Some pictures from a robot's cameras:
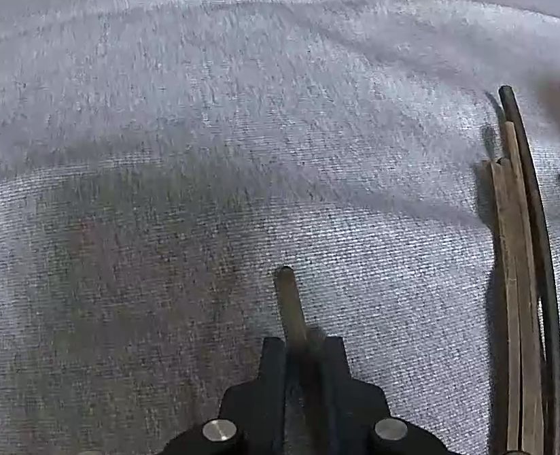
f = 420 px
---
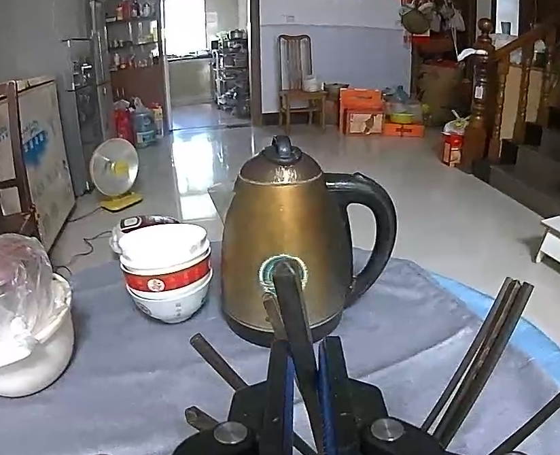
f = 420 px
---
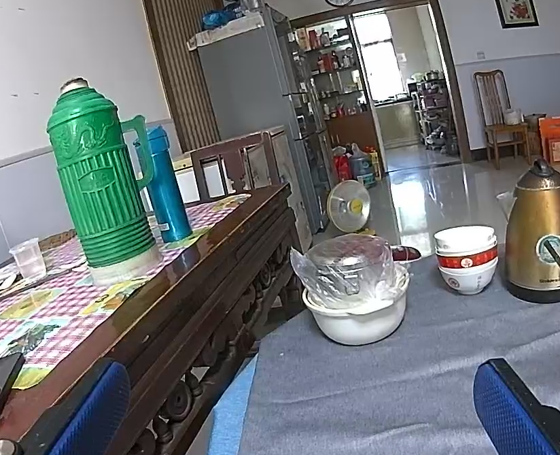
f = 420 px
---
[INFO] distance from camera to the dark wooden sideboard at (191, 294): 23.7 in
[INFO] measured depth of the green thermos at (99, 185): 23.7 in
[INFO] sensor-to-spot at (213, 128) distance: 121.9 in
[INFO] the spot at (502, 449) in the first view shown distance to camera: 4.7 in
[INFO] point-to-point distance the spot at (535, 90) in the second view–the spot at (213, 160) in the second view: 104.7 in
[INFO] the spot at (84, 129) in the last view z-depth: 22.8 in
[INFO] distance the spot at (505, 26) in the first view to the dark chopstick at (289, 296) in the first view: 9.6 in
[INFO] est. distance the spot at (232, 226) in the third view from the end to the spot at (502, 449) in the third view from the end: 5.0 in
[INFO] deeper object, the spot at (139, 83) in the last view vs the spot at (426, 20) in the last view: the spot at (426, 20) in the last view
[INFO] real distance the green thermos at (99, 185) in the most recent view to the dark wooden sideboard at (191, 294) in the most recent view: 8.7 in
